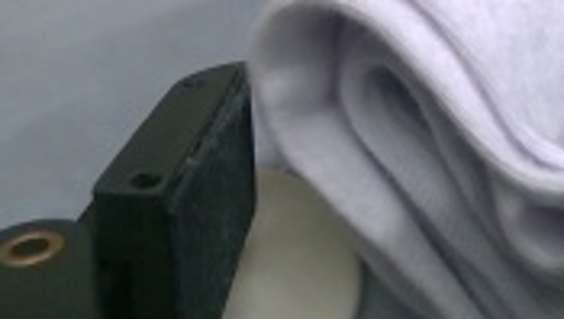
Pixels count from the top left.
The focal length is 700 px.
### Next: pixel column 381, row 59 or pixel column 272, row 172, which is closer to the camera?
pixel column 381, row 59

### Which one is more distant from the lens: pixel column 459, row 88 or pixel column 43, row 149?
pixel column 43, row 149

### Give an estimate of the distance between pixel column 272, row 172 and pixel column 485, row 17. I need it in millimetres.
44 mm

### Would you say pixel column 485, row 17 or pixel column 275, row 281 is farther from the camera?
pixel column 275, row 281

### Can you tell how far pixel column 539, row 288 is from the camera? I need it in millimetres.
88 mm

